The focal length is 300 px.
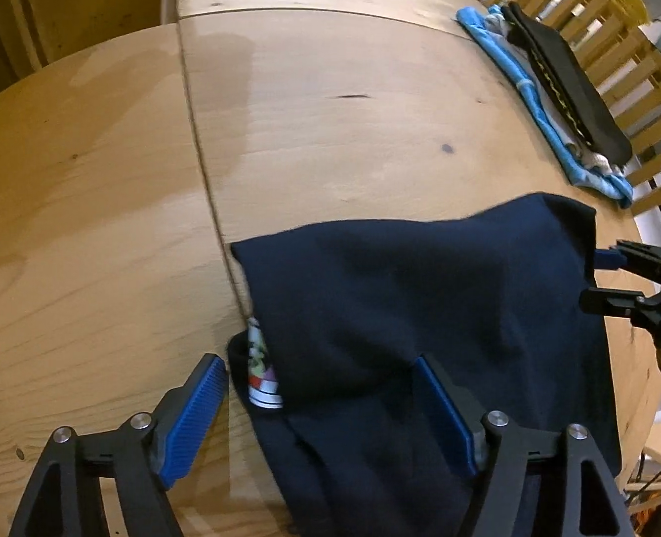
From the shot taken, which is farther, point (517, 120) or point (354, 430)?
point (517, 120)

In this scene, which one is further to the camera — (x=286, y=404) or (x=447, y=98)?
(x=447, y=98)

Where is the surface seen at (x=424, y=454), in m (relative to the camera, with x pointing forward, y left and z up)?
(0.120, -0.045, -0.088)

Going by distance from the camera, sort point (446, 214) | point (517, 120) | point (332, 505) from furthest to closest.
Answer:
point (517, 120) > point (446, 214) > point (332, 505)

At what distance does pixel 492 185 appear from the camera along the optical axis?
0.676 ft

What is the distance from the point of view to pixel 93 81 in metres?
0.130

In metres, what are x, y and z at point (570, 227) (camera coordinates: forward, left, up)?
(0.216, -0.223, 0.039)

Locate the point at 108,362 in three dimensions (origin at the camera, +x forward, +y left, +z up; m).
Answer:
(0.102, 0.097, -0.041)

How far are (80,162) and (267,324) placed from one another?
13.8 centimetres

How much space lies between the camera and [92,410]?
0.305 feet

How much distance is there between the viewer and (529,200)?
0.686 feet

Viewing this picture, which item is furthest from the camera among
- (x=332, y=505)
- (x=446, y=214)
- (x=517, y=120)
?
(x=517, y=120)

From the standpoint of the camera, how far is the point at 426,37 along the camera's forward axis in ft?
0.846

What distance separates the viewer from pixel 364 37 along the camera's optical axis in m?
0.218

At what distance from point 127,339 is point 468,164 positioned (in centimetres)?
24.0

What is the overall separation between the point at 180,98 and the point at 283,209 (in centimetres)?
9.9

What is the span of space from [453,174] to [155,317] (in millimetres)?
200

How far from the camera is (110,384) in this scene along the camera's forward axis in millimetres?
100

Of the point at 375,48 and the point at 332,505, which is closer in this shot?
the point at 332,505

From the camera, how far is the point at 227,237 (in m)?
0.135

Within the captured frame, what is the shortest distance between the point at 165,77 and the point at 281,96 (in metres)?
0.080

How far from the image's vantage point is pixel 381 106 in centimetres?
19.1

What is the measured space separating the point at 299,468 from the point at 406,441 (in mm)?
50
